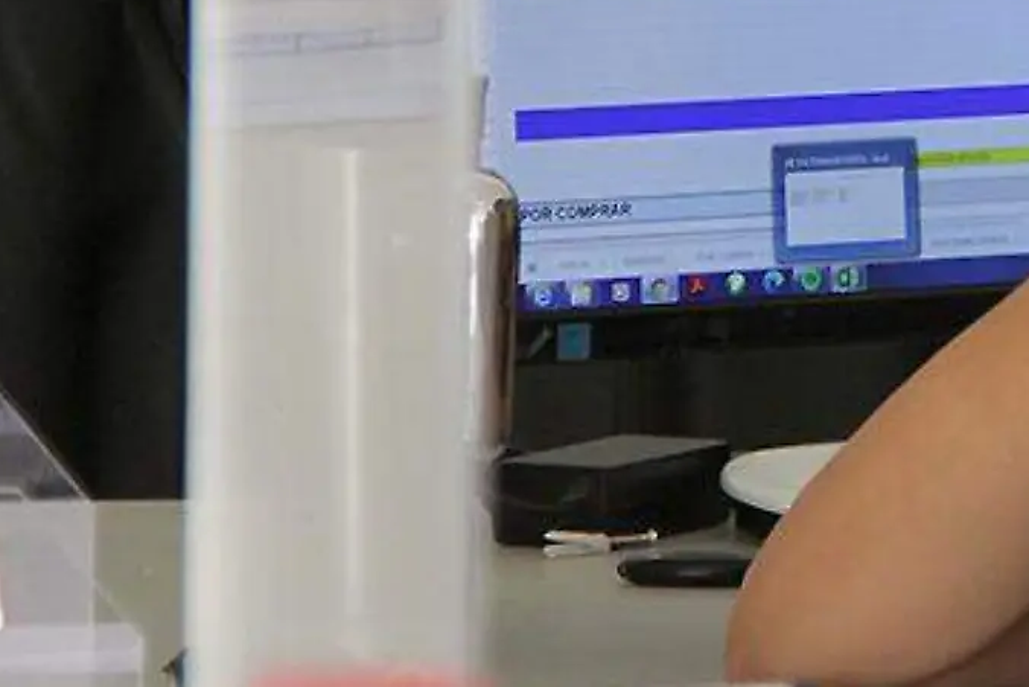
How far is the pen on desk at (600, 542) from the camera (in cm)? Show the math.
Edge pixels: (542, 541), (658, 541)
True size ≈ 4.7 cm
Size in the image = 658 − 542 = 116 px
Focal length ≈ 8310 px
Depth = focal length × true size / size in the image = 8310 × 4.7 / 116 = 336.7 cm
